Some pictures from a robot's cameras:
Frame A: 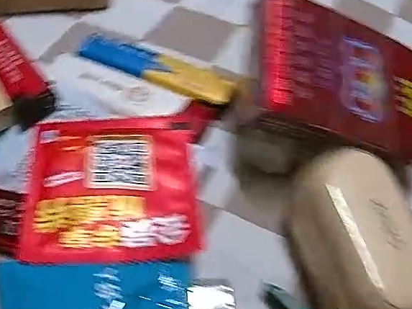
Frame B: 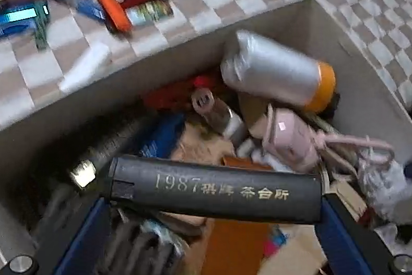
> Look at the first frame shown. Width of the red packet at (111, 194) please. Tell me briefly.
Probably around 6.4 cm.
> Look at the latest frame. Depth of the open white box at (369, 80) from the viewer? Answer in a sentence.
I'd estimate 27.0 cm.
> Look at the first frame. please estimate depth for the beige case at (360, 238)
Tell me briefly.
About 13.5 cm from the camera.
